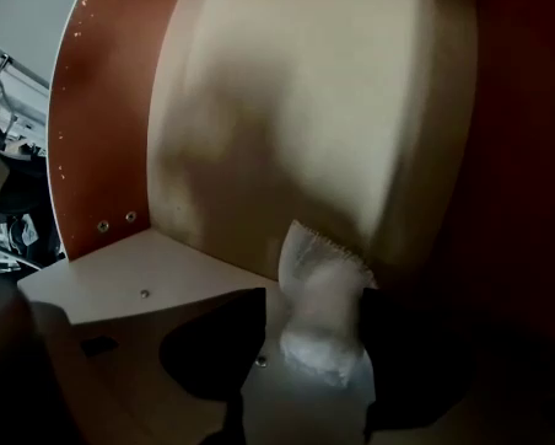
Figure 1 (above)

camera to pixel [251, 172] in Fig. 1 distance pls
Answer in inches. 5.2
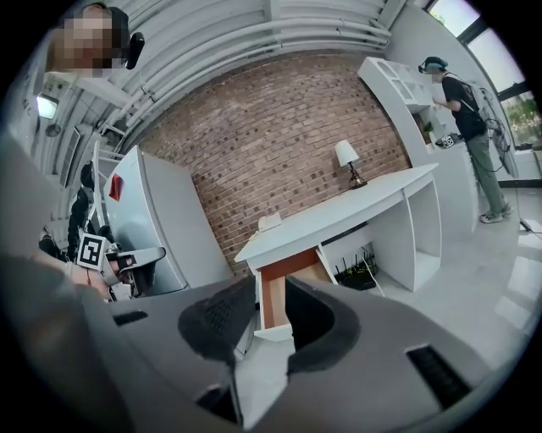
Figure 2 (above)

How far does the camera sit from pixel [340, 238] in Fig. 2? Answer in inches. 36.1
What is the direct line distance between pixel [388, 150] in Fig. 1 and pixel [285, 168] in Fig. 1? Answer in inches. 2.6
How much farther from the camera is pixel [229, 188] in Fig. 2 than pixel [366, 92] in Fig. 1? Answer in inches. 38.2
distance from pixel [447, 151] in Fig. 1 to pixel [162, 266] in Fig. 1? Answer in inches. 9.3
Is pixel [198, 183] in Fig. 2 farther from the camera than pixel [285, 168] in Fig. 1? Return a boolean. true
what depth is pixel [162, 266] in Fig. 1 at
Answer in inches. 6.4
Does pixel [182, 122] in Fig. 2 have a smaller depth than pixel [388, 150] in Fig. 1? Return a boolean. false
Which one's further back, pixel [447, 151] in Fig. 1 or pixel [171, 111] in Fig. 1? pixel [171, 111] in Fig. 1
